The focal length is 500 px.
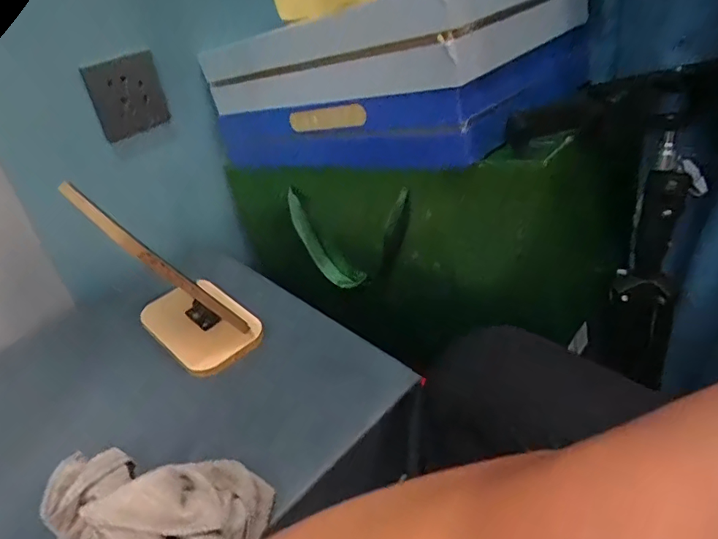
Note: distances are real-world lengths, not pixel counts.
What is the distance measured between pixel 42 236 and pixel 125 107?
18.5 cm

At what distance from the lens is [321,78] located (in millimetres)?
562

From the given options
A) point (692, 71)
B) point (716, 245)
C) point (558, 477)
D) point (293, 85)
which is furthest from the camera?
point (293, 85)

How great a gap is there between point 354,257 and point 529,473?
1.502 feet

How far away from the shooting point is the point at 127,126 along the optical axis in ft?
1.983

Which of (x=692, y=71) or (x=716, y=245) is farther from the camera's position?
(x=716, y=245)

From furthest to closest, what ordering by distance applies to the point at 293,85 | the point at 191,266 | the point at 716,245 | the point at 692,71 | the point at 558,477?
the point at 191,266 > the point at 293,85 > the point at 716,245 > the point at 692,71 > the point at 558,477

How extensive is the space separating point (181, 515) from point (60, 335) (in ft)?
1.180

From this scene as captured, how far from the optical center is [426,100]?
0.444 m

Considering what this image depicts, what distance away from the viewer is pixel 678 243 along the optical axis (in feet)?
1.643

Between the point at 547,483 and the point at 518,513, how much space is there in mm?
16

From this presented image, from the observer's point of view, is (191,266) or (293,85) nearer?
(293,85)

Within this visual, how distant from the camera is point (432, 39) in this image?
41.7 cm

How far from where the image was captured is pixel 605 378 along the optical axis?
449 mm

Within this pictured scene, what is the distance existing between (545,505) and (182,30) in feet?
2.146

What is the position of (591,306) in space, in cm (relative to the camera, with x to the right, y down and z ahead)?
(25.7, 4.0, 55.3)

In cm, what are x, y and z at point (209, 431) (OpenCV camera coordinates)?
(-15.0, 16.1, 49.6)

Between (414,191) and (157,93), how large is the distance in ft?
1.137

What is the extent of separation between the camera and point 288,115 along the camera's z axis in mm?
592

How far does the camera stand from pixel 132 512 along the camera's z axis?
340 mm

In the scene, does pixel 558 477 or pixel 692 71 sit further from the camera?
pixel 692 71

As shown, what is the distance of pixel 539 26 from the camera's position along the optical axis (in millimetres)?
494

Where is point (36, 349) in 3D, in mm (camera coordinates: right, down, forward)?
(-380, 94, 582)
